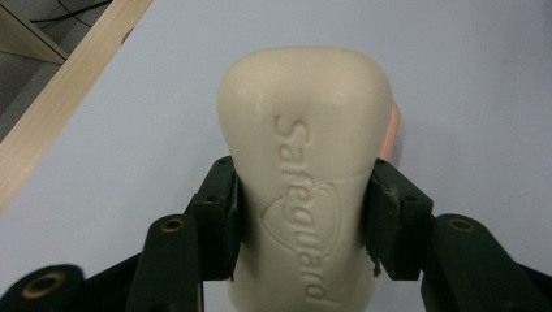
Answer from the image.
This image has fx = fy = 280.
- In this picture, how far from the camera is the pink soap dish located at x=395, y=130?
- Its depth is about 16.7 cm.
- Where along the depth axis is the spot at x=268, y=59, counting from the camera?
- Around 7.2 cm.
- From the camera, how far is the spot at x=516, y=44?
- About 21.4 cm from the camera.
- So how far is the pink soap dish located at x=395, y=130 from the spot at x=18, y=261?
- 29.4 cm
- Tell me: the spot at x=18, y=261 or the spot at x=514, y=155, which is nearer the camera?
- The spot at x=514, y=155 sits closer.
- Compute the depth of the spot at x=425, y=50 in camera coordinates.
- I'd say 22.5 cm.
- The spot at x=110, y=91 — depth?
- 27.6 cm from the camera.
